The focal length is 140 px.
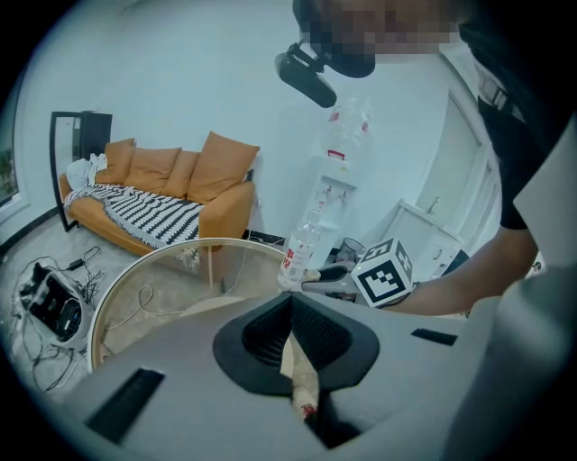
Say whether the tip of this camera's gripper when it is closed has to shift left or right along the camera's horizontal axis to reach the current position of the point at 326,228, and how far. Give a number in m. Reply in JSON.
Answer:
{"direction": "right", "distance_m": 0.253}

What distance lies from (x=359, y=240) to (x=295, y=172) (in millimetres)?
983

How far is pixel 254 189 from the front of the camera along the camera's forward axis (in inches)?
42.19

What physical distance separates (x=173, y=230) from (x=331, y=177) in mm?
879

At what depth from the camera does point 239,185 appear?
84.0 centimetres

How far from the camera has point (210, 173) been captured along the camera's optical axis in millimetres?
803

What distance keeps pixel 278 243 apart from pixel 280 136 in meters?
0.952

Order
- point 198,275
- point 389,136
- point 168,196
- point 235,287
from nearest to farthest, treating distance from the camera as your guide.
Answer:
point 198,275 → point 235,287 → point 168,196 → point 389,136

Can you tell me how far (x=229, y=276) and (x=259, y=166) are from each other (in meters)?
0.838

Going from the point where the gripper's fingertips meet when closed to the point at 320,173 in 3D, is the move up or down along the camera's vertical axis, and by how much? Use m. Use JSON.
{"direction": "up", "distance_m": 0.367}

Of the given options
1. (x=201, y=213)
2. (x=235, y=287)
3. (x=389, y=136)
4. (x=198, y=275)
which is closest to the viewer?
(x=201, y=213)

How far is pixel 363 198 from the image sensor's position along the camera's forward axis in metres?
1.161

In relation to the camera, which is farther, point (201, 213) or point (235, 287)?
point (235, 287)

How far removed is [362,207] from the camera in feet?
3.939

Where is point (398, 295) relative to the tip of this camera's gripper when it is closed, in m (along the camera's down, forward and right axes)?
(0.044, 0.040, 0.146)

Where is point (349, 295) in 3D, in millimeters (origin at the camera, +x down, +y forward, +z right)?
(117, 206, 103)

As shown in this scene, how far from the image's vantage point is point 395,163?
1.009m

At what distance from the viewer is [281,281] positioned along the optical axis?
0.357m

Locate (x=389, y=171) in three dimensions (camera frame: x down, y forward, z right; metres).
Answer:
(-0.521, 1.046, 0.929)

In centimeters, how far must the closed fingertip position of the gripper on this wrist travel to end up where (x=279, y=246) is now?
123.6

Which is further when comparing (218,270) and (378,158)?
(378,158)

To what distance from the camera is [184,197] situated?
2.589 feet

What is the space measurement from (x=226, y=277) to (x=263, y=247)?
8.92 inches

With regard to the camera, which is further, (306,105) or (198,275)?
(306,105)

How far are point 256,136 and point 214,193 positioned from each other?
52.9cm

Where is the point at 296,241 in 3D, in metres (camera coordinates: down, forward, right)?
(0.032, 0.302, 0.016)

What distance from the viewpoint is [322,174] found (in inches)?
29.40
